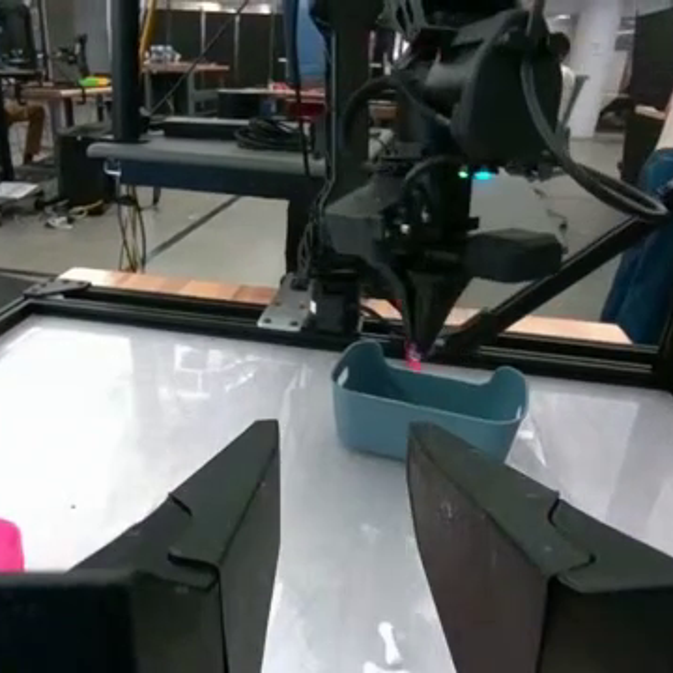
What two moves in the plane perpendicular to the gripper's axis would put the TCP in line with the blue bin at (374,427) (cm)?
Right 5.4 cm and down 17.1 cm.
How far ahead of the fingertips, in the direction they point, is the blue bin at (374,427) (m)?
About 0.331 m.
